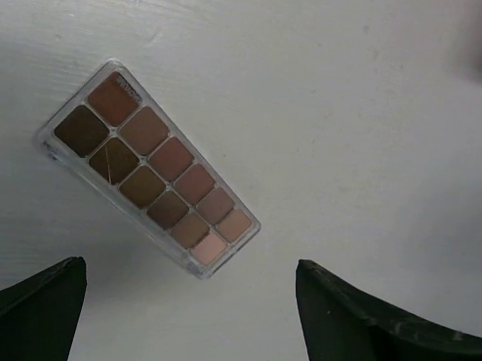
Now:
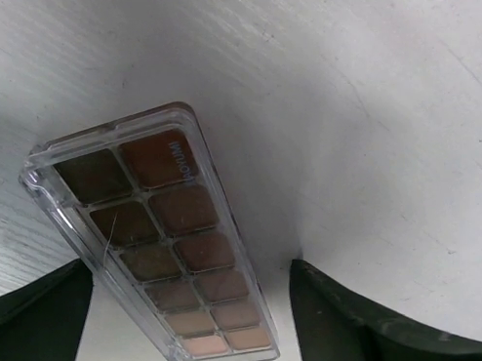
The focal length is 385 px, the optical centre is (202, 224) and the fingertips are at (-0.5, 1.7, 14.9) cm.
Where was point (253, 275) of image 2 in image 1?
[210, 165]
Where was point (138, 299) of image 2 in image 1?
[147, 224]
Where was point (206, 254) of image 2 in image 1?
[173, 160]
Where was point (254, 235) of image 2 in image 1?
[195, 133]
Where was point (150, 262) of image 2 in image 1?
[142, 186]
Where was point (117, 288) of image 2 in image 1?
[132, 218]
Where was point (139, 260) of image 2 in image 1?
[133, 188]
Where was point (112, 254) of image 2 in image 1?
[115, 191]
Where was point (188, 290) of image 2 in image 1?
[176, 199]
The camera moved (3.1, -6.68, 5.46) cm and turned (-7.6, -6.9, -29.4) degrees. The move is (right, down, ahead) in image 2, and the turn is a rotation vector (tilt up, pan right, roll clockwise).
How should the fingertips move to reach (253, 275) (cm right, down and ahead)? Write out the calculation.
Same point in image 1: (210, 165)
Lens distortion: small
With the camera's turn undone = (210, 165) rotated by (7.6, 6.9, 29.4) degrees = (298, 136)
Shift in y = 136 - 275 = -139 px
Pixels from centre = 136 - 224 = -88 px
Depth = (focal length * move down - pixels from centre * move ahead) / shift = (385 * (-6.68) - (-88) * 5.46) / (-139) = (-2571.8 - (-480.48)) / (-139) = -2091.32 / (-139) = 15.0 cm
Right of the camera = (x - centre x) * depth / focal length = (253 - 202) * 15.0 / 385 = 2.0 cm
Down from the camera = (y - centre y) * depth / focal length = (275 - 224) * 15.0 / 385 = 2.0 cm
From the fingertips = (right, down, depth) - fingertips = (2.0, 2.0, 15.0) - (-0.5, 1.7, 14.9) = (2.5, 0.3, 0.1) cm
Between the fingers? maybe
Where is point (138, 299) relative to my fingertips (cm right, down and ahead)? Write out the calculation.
Same point in image 1: (147, 224)
Lens distortion: small
With the camera's turn undone = (147, 224) rotated by (7.6, 6.9, 29.4) degrees = (211, 159)
Shift in y = 159 - 299 = -140 px
Pixels from centre = 159 - 224 = -65 px
Depth = (focal length * move down - pixels from centre * move ahead) / shift = (385 * (-6.68) - (-65) * 5.46) / (-140) = (-2571.8 - (-354.9)) / (-140) = -2216.9 / (-140) = 15.8 cm
Right of the camera = (x - centre x) * depth / focal length = (138 - 202) * 15.8 / 385 = -2.6 cm
Down from the camera = (y - centre y) * depth / focal length = (299 - 224) * 15.8 / 385 = 3.1 cm
From the fingertips = (right, down, depth) - fingertips = (-2.6, 3.1, 15.8) - (-0.5, 1.7, 14.9) = (-2.1, 1.4, 0.9) cm
Between the fingers? maybe
